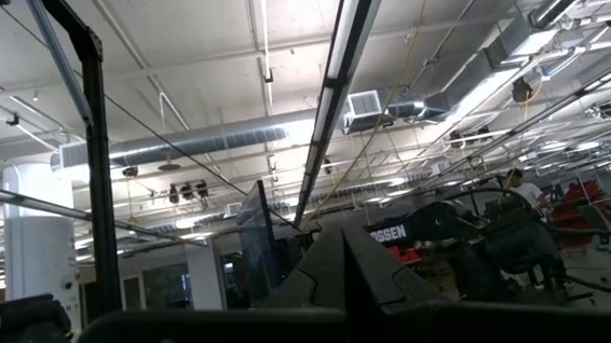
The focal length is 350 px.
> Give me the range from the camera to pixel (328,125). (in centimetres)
About 308.2 centimetres
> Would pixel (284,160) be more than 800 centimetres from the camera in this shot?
No
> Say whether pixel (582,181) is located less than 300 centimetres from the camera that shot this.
No
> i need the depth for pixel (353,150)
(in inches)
About 198.2 inches
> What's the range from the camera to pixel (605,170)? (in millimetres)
About 4908 millimetres
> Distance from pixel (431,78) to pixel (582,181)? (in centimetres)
About 306.7 centimetres
